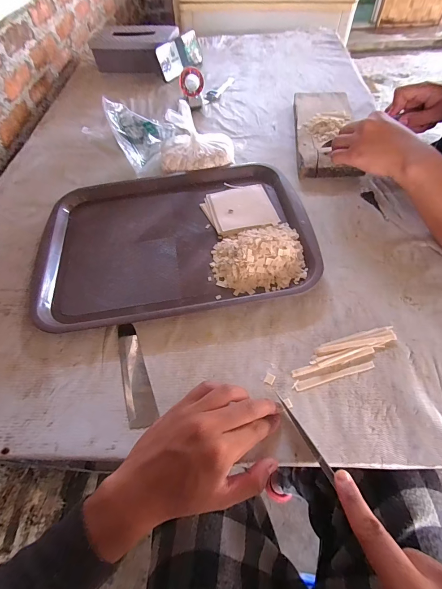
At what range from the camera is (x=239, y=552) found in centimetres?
38.7

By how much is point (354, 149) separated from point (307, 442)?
441 mm

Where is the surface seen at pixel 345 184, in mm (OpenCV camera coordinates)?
(230, -203, 542)

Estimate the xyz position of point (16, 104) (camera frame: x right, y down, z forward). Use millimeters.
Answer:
(-526, -491, 755)

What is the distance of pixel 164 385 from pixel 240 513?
8.87 inches

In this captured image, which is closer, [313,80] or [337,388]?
[337,388]

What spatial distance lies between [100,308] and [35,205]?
303mm

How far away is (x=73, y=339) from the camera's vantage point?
0.395 m

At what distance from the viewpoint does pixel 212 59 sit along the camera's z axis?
2.953ft

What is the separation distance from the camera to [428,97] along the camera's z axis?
0.503 metres

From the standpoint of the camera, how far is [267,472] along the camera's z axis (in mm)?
280

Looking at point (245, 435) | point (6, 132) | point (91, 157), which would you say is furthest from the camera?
point (6, 132)

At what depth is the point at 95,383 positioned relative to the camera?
0.359m

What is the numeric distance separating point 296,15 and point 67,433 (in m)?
1.616

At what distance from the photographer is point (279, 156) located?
24.03 inches

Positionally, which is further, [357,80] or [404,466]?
[357,80]

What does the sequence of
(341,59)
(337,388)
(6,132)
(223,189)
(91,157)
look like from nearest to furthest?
(337,388), (223,189), (91,157), (6,132), (341,59)

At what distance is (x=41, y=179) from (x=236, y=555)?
28.66 inches

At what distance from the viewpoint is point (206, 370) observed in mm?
360

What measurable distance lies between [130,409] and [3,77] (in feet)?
2.880

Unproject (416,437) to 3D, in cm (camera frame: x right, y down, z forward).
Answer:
(20.3, 14.8, 30.4)

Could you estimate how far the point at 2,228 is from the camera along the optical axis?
1.714 ft

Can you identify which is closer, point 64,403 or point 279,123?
point 64,403
